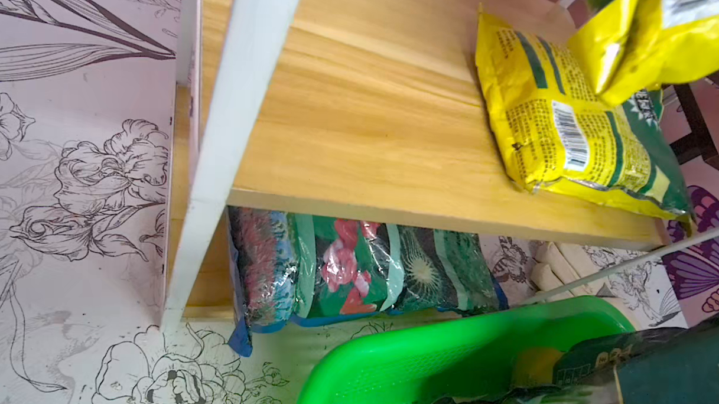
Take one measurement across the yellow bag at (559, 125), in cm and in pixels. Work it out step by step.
Physical size ~ 13.1 cm
Edges: (482, 91), (683, 180)
Size in pixels = sqrt((683 - 482)**2 + (180 - 91)**2) = 220 px
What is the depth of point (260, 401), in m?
0.317
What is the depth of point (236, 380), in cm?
31.5
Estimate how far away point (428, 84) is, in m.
0.204
